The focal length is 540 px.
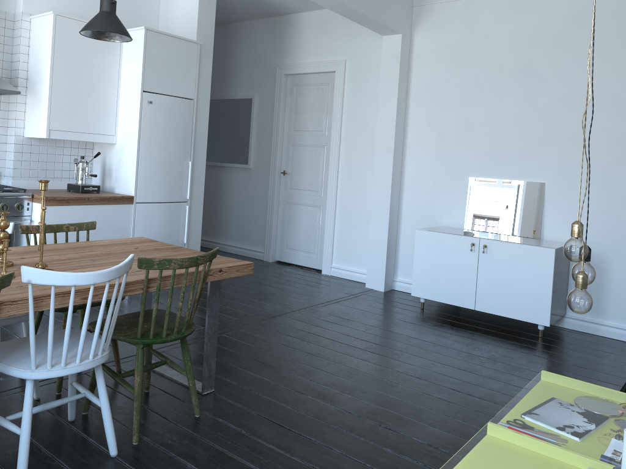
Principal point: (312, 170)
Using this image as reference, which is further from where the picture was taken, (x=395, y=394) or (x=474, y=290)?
(x=474, y=290)

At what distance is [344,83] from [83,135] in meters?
2.86

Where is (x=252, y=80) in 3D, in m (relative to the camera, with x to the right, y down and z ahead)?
(-0.79, -1.17, 7.05)

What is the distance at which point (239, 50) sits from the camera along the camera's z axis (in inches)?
284

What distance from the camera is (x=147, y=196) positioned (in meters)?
4.84

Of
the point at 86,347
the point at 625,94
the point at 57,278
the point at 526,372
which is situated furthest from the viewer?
the point at 625,94

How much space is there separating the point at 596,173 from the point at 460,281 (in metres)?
1.47

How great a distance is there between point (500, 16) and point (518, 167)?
1.43 metres

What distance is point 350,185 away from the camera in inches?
238

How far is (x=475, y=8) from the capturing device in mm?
5232

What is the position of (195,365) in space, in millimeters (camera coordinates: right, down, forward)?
(-711, 1186, 3269)

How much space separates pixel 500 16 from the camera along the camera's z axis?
5077mm

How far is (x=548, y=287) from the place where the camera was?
13.8 ft

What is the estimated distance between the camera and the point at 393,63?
554cm

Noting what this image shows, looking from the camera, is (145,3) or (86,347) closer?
(86,347)

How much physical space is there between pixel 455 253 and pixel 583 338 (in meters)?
1.20

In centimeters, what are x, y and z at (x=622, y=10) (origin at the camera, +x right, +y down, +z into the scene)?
(256, -132, 446)

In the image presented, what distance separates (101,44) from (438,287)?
12.1ft

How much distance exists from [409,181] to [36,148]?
3.56 meters

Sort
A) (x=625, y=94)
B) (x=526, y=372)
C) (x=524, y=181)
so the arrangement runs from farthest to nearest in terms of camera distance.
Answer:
1. (x=524, y=181)
2. (x=625, y=94)
3. (x=526, y=372)

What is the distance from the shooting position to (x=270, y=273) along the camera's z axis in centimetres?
607

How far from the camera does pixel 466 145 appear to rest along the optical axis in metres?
5.25
